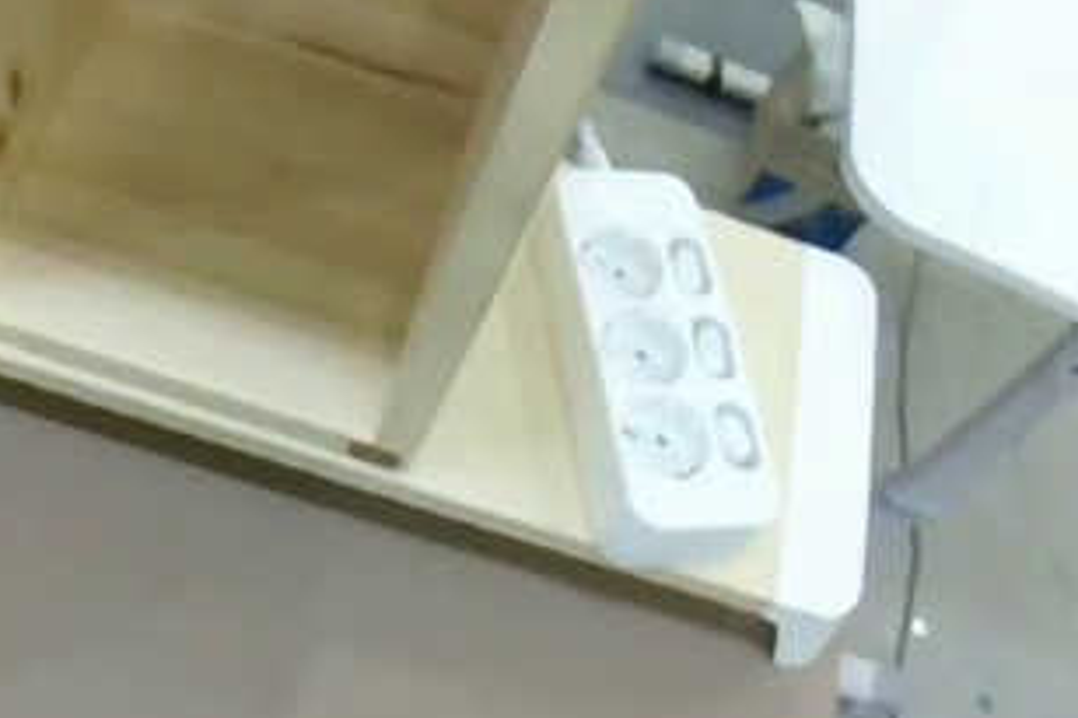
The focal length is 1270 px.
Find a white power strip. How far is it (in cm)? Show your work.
Position in the image: (670, 432)
Endpoints: (561, 380), (739, 344)
Size in the image = sqrt((739 - 561)^2 + (380 - 344)^2) = 182 px
Real size: about 7.9 cm
Distance from the camera = focal length * real size / size in the image = 1270 * 7.9 / 182 = 55.1 cm
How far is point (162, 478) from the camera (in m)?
0.551
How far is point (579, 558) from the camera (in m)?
0.567
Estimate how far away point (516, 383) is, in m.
0.547
